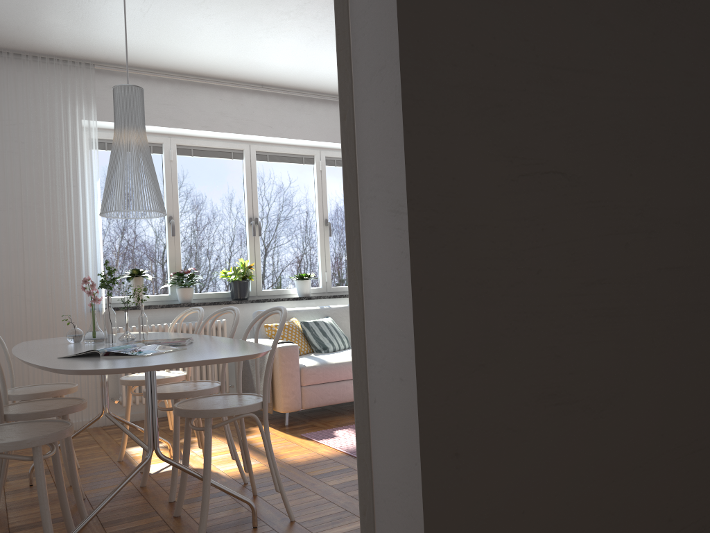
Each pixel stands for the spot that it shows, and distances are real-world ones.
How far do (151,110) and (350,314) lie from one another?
4960 millimetres

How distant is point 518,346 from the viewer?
769 millimetres

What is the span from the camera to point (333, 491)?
9.88 feet

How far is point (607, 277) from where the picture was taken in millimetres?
863

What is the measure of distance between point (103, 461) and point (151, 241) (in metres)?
2.19

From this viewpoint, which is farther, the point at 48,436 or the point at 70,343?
the point at 70,343

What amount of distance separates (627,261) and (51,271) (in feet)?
15.4

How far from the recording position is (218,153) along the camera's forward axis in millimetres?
5743

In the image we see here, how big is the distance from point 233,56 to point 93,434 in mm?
3132

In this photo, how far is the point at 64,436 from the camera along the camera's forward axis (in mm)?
2269

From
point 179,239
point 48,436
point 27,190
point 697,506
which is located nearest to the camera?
point 697,506

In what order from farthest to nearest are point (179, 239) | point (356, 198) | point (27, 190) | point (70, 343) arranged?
point (179, 239)
point (27, 190)
point (70, 343)
point (356, 198)

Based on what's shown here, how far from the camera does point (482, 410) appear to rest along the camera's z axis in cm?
73

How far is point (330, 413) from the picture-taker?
16.2ft

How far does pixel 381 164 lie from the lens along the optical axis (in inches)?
28.7

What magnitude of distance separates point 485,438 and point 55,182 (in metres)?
4.80

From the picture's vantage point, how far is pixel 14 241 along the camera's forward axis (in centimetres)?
458

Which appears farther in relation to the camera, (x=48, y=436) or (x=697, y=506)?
(x=48, y=436)

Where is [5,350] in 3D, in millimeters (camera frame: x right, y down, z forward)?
(-2014, 423, 3539)

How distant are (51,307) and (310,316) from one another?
2083mm

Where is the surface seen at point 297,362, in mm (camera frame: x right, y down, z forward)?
(-424, 632, 4554)

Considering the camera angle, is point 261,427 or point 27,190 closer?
point 261,427

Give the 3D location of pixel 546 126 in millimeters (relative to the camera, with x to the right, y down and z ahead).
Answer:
(253, -199, 812)
